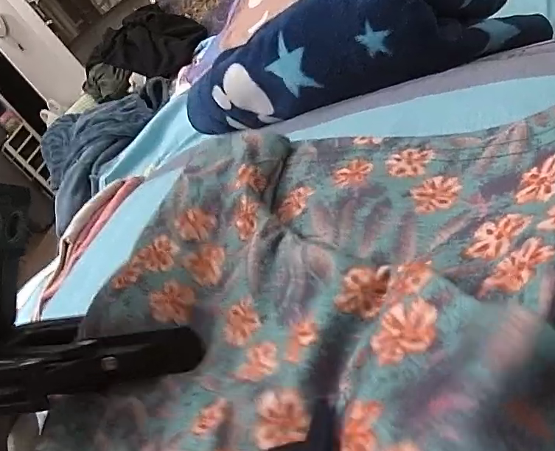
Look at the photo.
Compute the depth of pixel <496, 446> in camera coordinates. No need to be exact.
Approximately 6 centimeters

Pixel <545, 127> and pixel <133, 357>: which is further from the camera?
Pixel <133, 357>

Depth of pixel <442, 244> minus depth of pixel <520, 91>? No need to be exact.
Approximately -5 centimeters

